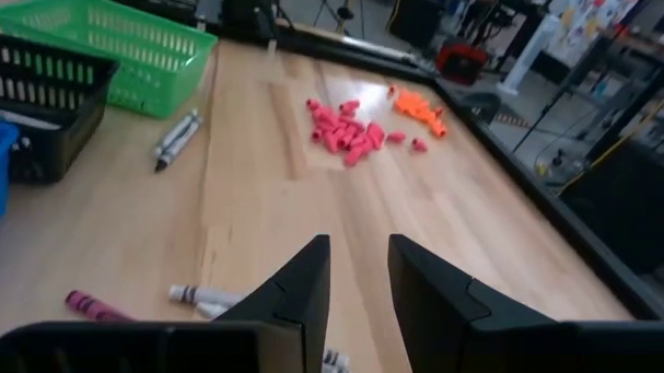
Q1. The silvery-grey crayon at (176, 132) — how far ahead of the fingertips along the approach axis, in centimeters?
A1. ~21 cm

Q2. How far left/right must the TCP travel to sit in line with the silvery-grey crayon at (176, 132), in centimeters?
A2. left by 14 cm

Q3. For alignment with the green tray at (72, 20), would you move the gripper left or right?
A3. left

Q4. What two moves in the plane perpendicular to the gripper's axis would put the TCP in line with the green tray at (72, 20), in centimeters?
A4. left by 28 cm, up by 9 cm

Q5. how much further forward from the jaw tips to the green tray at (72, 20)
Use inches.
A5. ~12 in

